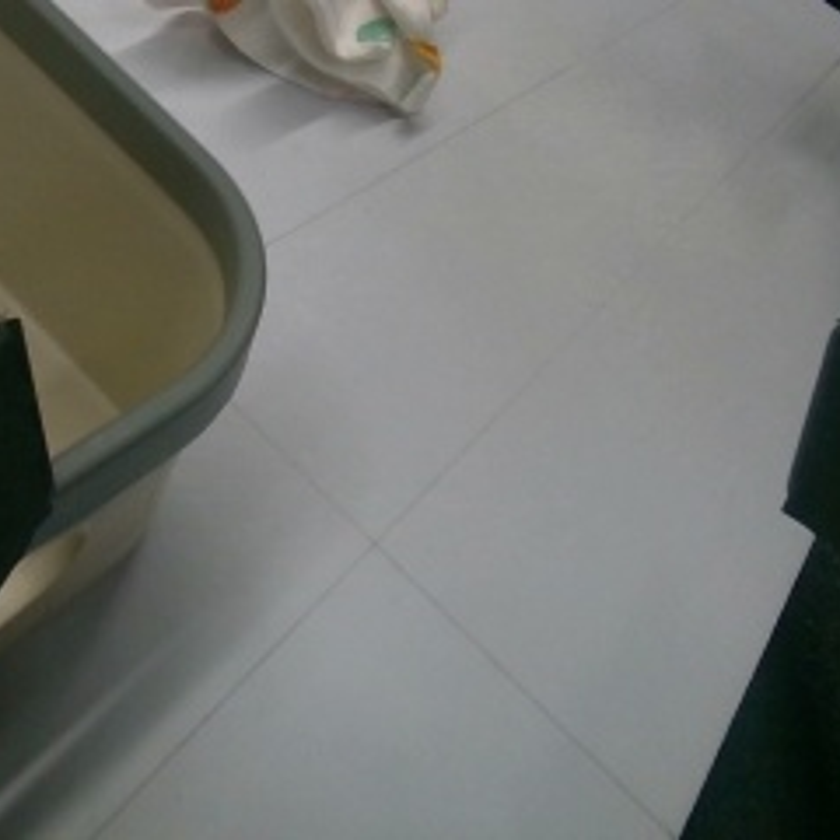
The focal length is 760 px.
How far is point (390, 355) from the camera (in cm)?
24.2
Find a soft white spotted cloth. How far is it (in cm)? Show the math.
Pixel: (355, 47)
Opposite edges: (250, 57), (439, 57)
Size in pixels = 439 − 250 = 189 px
Physical size ≈ 7.1 cm
Distance from the camera = focal length × physical size ÷ size in pixels = 760 × 7.1 ÷ 189 = 28.6 cm
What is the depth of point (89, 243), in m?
0.166
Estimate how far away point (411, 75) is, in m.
0.290
